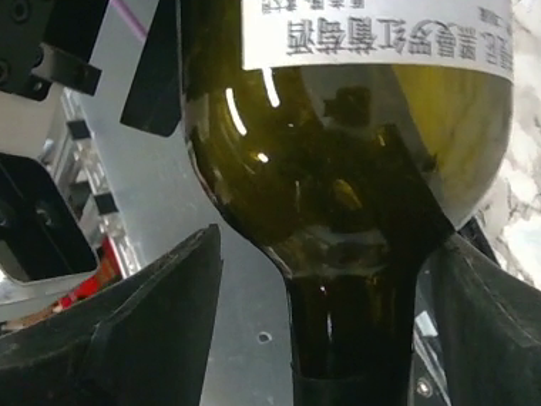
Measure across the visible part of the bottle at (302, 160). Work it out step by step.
Physical span: about 6.6 cm
Edges: (194, 160), (500, 160)
Apparent span = 500 - 194 = 306 px
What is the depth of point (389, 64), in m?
0.100
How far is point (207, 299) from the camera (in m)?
0.130
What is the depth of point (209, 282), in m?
0.133
